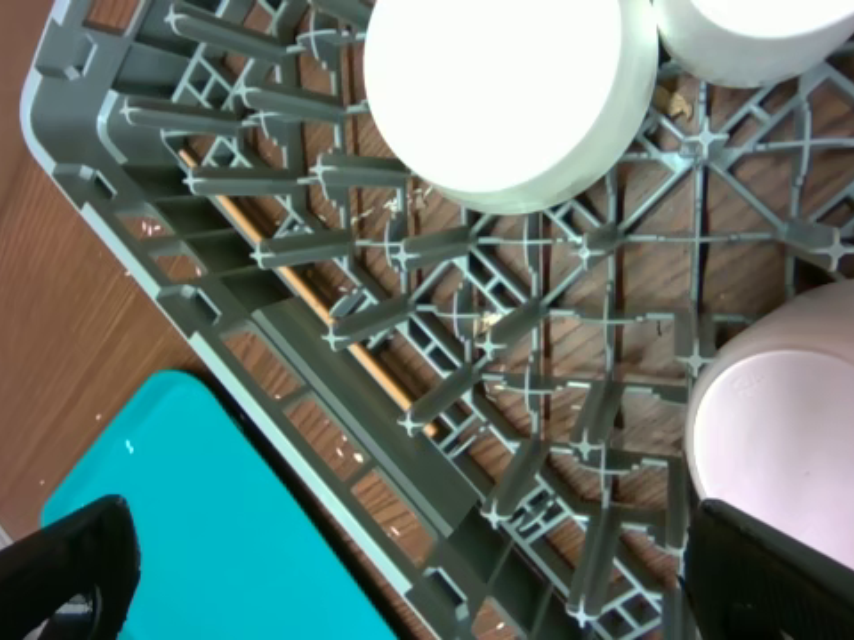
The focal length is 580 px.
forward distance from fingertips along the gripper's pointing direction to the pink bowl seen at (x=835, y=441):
7 cm
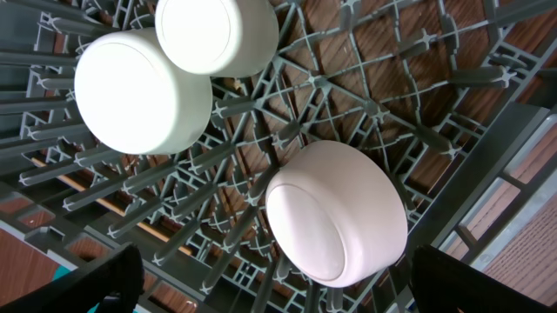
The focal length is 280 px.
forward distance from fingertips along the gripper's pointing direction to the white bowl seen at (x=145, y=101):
15 cm
